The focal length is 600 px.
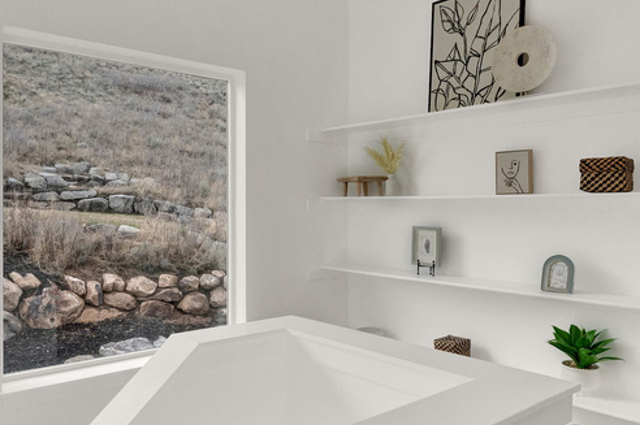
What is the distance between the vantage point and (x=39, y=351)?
100 inches

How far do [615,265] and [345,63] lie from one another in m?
1.86

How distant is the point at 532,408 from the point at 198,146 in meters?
2.26

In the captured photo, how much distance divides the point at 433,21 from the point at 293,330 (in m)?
1.99

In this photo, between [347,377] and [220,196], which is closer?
[347,377]

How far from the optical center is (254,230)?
10.5ft

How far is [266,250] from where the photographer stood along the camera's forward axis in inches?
128

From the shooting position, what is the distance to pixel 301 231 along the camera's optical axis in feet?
11.2

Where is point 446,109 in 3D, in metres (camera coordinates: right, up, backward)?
(0.60, 0.50, -3.01)

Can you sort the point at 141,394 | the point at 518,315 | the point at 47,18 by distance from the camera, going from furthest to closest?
1. the point at 518,315
2. the point at 47,18
3. the point at 141,394

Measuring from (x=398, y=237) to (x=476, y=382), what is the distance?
82.4 inches

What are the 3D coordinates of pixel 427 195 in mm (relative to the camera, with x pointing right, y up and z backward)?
(550, 88, -3248)

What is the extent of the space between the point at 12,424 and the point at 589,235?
2.56 metres

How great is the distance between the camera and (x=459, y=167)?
124 inches

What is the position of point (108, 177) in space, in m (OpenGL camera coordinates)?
(-1.01, 0.17, -2.78)

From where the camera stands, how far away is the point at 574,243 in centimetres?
276

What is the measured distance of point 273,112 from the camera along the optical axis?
130 inches

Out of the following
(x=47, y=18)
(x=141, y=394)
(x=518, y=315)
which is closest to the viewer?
(x=141, y=394)

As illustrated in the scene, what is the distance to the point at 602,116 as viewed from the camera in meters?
2.66

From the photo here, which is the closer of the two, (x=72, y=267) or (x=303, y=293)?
(x=72, y=267)

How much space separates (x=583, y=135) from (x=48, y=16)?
235cm

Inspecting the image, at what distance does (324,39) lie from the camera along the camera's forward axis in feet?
11.6

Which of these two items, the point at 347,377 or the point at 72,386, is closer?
the point at 347,377
